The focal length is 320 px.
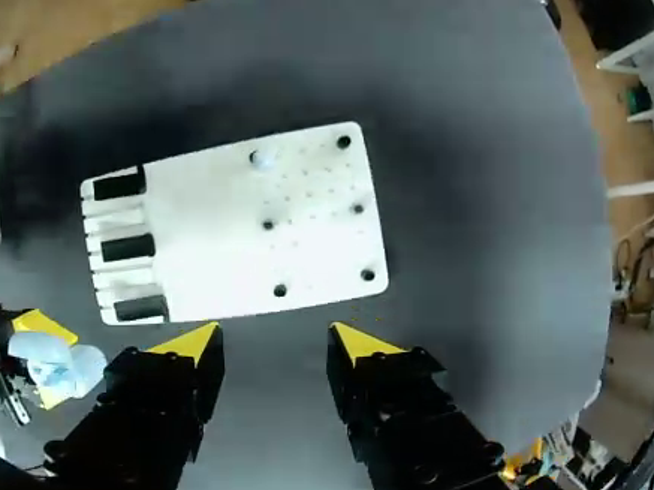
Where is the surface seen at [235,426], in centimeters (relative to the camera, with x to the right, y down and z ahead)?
(-9.4, 20.5, 30.1)

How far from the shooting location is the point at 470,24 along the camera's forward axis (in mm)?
293

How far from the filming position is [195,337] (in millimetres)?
102

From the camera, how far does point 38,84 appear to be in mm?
245

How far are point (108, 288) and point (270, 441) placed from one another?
244mm

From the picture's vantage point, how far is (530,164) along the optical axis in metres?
0.31

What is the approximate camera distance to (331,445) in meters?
0.31

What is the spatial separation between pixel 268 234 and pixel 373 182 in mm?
109

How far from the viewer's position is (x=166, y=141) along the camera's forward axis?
0.27 metres

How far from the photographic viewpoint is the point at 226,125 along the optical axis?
278mm

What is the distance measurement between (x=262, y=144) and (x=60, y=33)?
1.62 meters

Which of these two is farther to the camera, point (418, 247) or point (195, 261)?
point (418, 247)

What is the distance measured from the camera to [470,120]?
0.30 meters

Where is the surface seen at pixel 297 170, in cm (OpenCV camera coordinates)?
(-2.7, -6.8, 28.0)

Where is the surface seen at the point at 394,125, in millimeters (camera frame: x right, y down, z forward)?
(69, -116, 292)

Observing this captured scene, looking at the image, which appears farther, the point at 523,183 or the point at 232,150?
the point at 523,183

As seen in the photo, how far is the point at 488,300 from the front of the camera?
315mm

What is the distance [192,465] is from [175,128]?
40.0 cm

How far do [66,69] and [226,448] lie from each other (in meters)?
0.51

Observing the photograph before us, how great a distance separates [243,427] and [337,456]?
0.379ft

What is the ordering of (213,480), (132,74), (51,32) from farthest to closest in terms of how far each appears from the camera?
(51,32), (213,480), (132,74)

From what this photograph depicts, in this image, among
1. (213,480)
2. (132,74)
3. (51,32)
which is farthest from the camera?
(51,32)

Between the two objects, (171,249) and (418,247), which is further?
(418,247)
